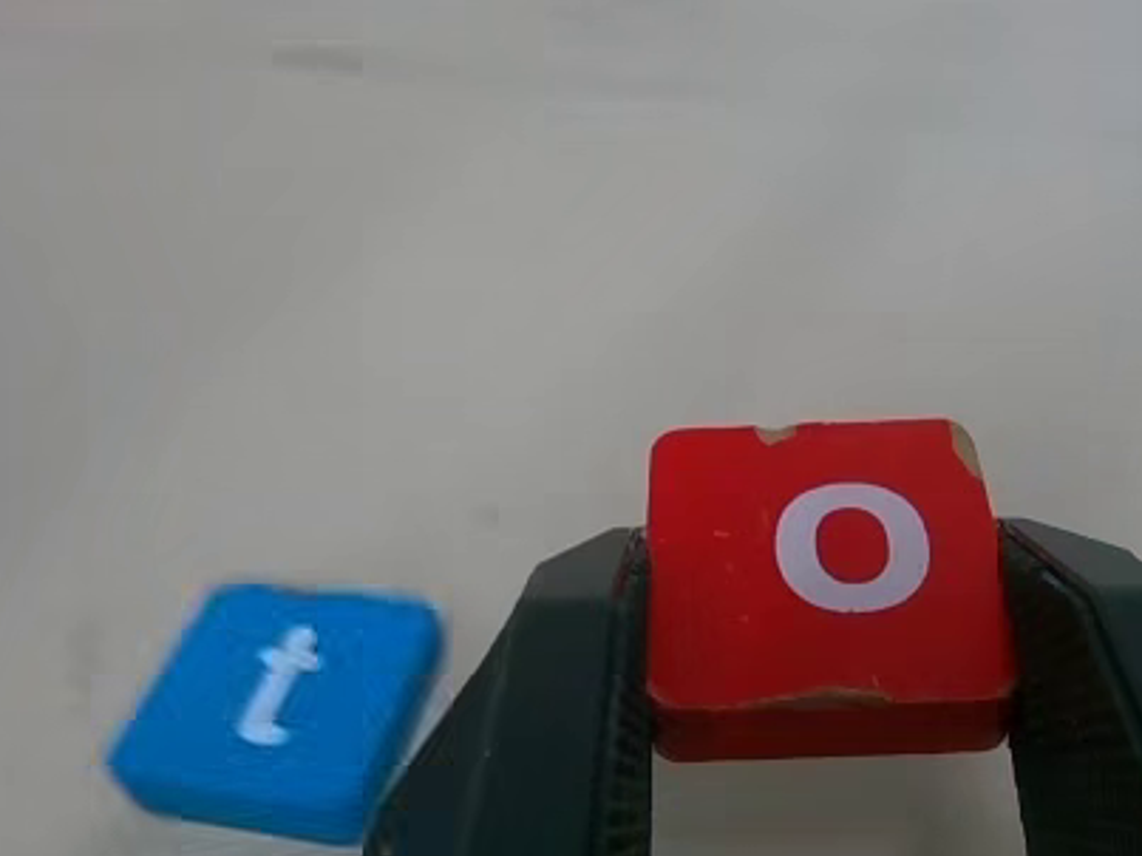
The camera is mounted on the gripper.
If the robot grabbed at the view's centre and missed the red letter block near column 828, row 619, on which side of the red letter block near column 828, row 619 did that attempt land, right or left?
left
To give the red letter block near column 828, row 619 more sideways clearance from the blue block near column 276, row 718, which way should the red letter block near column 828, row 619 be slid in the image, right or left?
right
